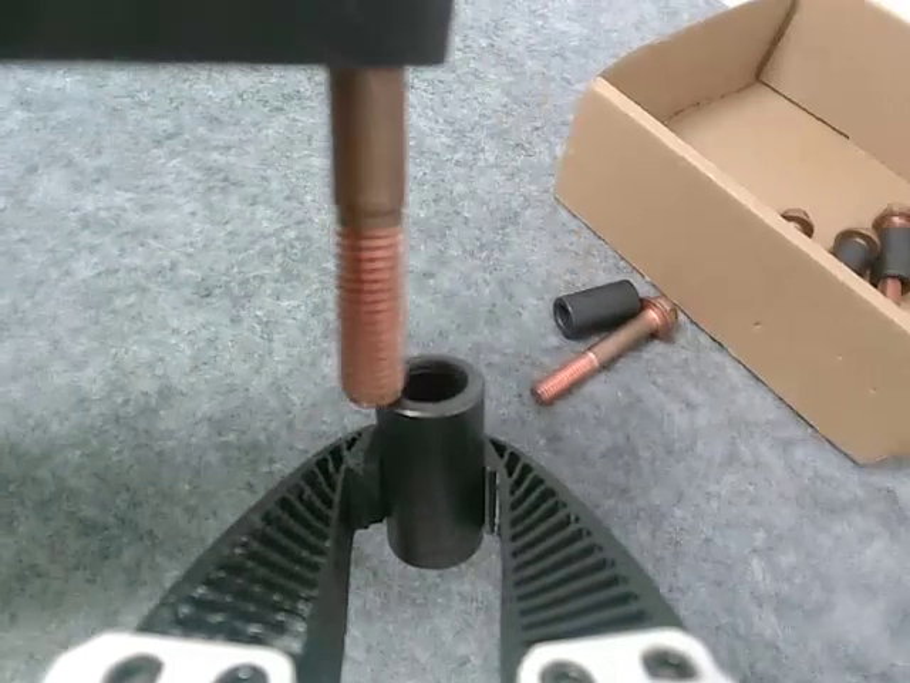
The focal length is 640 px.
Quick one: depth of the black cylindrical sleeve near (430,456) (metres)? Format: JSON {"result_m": 0.11}
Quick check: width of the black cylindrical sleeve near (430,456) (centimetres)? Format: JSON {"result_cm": 2}
